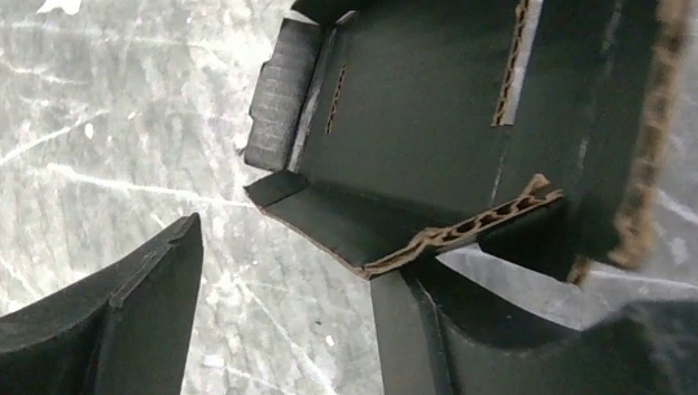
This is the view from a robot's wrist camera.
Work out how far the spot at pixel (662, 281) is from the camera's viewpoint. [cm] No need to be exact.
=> 21 centimetres
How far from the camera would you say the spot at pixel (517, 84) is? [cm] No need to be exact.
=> 12 centimetres
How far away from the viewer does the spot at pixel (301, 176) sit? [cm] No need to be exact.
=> 24 centimetres
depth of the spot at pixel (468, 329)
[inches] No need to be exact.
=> 3 inches
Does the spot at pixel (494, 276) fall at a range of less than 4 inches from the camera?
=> no
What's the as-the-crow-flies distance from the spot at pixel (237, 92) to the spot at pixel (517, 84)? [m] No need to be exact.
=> 0.18 metres
